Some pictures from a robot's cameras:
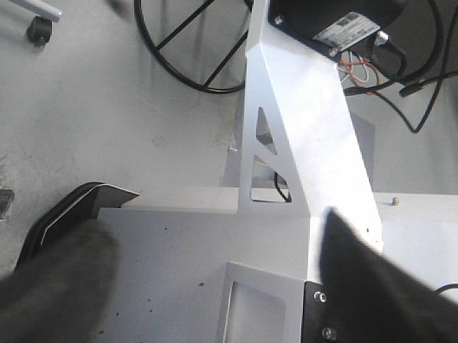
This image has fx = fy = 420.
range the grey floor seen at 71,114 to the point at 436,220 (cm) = 81.5
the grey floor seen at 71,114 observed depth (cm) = 101.1
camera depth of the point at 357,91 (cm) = 49.5
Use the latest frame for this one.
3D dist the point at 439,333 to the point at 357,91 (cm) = 45.7
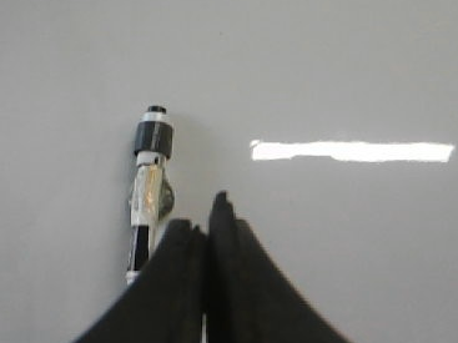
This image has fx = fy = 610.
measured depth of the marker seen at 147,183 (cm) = 38.7
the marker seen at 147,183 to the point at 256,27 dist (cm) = 13.1
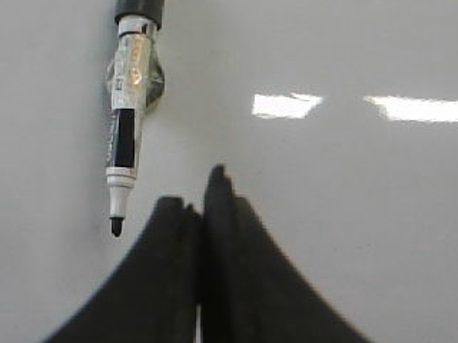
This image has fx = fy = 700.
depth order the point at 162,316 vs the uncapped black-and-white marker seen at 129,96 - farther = uncapped black-and-white marker seen at 129,96
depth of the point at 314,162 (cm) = 36.2
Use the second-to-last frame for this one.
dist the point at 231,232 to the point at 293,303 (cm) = 2.6
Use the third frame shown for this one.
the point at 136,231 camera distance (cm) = 36.1
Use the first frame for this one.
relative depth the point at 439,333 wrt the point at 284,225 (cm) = -44.9
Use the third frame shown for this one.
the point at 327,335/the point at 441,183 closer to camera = point at 327,335
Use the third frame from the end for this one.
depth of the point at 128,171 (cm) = 106.2
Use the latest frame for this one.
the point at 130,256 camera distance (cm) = 10.5
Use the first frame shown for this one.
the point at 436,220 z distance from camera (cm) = 54.0
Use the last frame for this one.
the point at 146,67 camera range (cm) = 34.3
